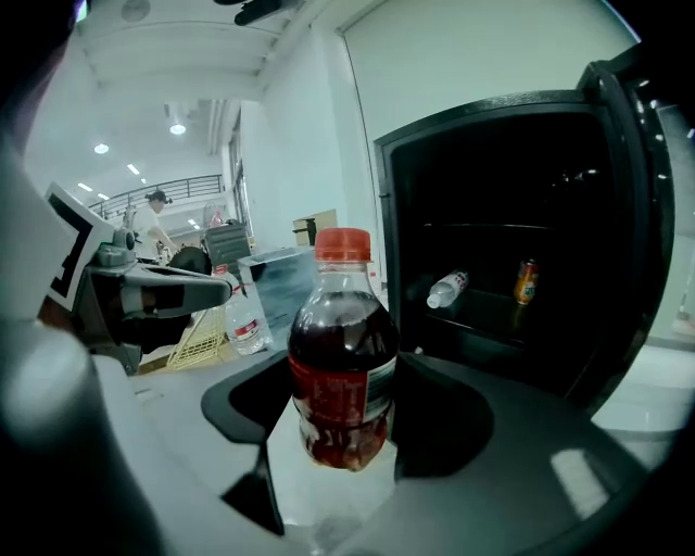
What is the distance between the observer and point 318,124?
852mm

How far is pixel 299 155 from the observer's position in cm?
109.8

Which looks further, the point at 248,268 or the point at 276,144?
the point at 276,144

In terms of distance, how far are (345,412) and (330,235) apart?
0.084 m

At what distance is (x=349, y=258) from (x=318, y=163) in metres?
1.157

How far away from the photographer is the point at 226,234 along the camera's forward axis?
1774 millimetres

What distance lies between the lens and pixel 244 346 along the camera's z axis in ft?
3.681

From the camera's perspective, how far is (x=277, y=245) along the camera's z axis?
1.904 meters

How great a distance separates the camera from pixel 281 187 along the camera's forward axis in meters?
1.440

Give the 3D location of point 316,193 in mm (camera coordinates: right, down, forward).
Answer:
(-197, -543, 1067)

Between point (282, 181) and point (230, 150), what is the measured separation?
14.566 feet

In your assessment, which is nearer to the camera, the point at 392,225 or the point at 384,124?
the point at 392,225

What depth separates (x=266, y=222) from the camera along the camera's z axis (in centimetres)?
200.9

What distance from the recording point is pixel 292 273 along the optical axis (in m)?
0.739

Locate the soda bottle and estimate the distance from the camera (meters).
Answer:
(341,357), 0.061 meters

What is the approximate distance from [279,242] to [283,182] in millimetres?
690

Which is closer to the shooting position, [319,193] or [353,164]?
[353,164]

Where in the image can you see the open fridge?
(510, 292)

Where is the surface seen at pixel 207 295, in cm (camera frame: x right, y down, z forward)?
(-11.7, 2.0, 11.6)
